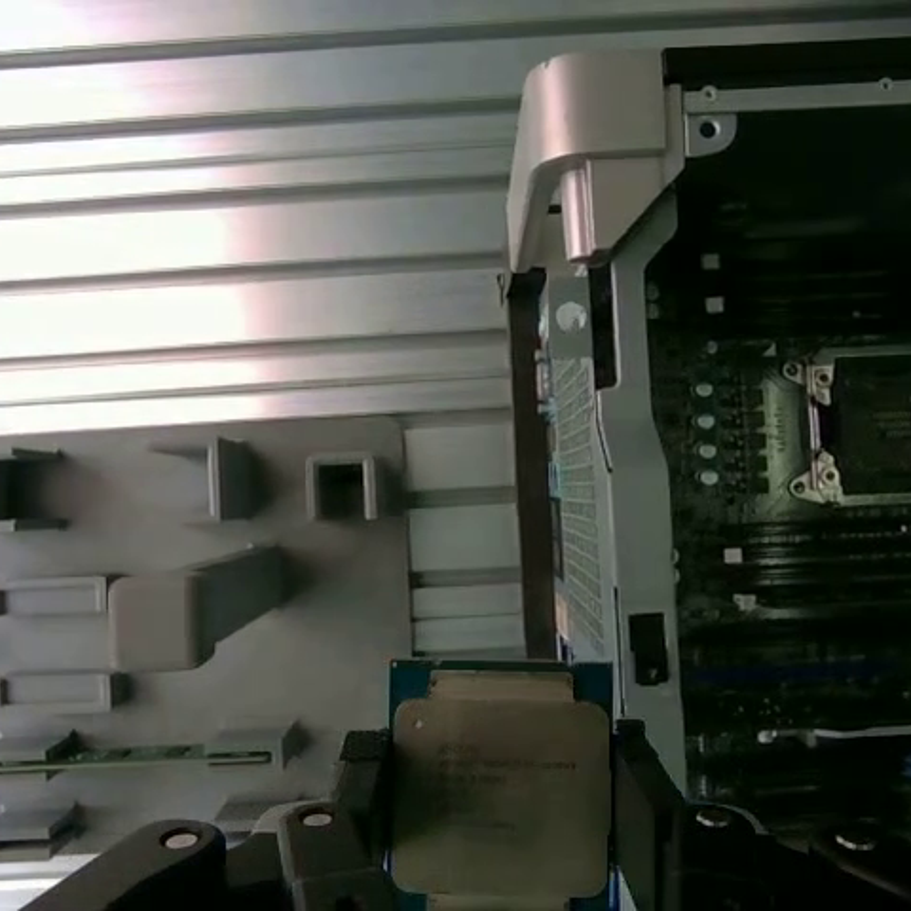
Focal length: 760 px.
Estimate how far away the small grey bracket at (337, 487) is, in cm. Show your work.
True size ≈ 3.3 cm
Edges: (308, 487), (382, 487)
Apparent size = 382 - 308 = 74 px
Distance from the camera = focal length · true size / apparent size = 760 · 3.3 / 74 = 33.9 cm
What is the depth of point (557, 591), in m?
0.351
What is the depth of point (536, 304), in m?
0.362
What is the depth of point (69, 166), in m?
0.388
